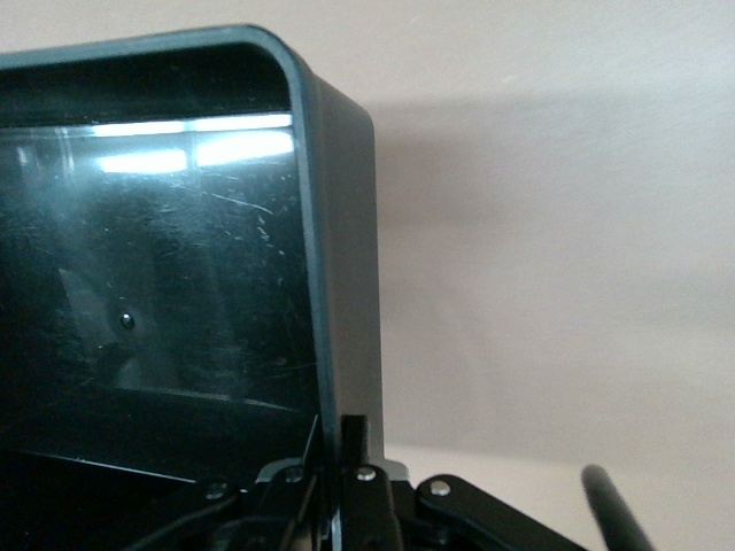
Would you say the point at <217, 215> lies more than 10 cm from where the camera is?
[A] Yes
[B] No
[A] Yes

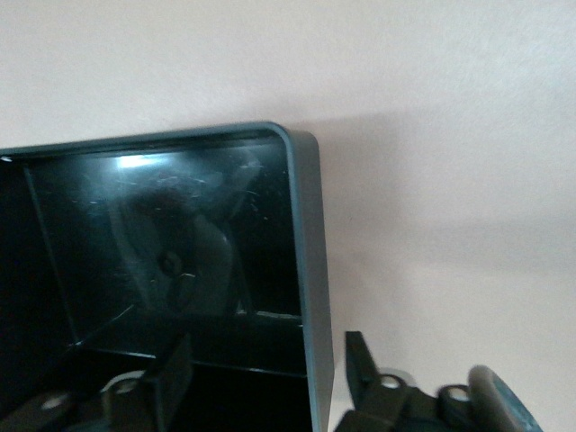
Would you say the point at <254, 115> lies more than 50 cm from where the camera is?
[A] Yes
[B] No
[B] No

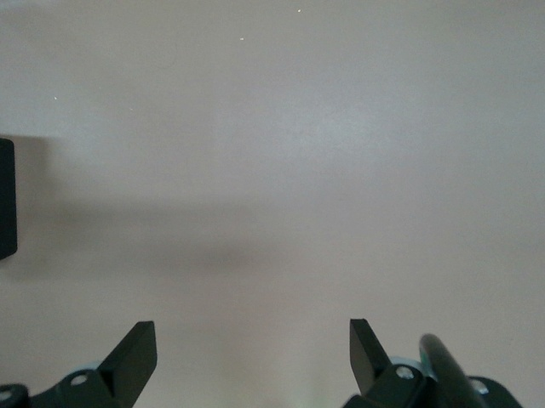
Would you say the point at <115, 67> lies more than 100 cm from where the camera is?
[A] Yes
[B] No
[B] No

